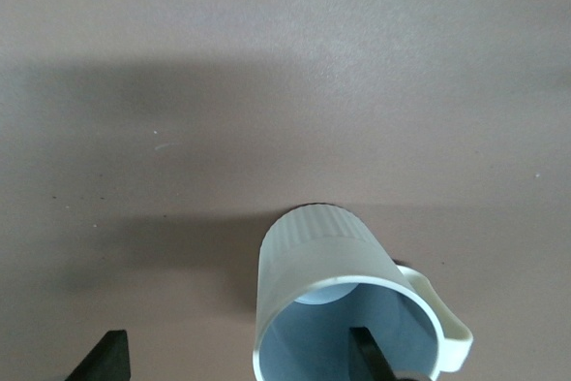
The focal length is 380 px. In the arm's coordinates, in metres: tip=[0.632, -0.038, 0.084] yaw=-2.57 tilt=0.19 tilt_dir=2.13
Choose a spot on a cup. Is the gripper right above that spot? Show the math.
Cup: pixel (330, 280)
Going straight down, the gripper lands at: (247, 249)
Error right in the picture ≈ 0.038 m
Error up in the picture ≈ 0.031 m (measured parallel to the ground, though from here the point appears below the landing spot)
Picture right, in the arm's axes = (cos(yaw), sin(yaw)) = (cos(-2.57), sin(-2.57)) = (-0.841, -0.541)
Picture up, in the arm's axes = (-sin(yaw), cos(yaw)) = (0.541, -0.841)
Move = error right * picture right + error up * picture up = 0.038 * (-0.841, -0.541) + 0.031 * (0.541, -0.841) = (-0.015, -0.047) m
New position = tip + move = (0.632, -0.038) + (-0.015, -0.047) = (0.617, -0.085) m
Distance to move = sqrt((-0.015)^2 + (-0.047)^2) = 0.049 m
Lined up (within 0.02 m)? 0.049 >= 0.02, so no
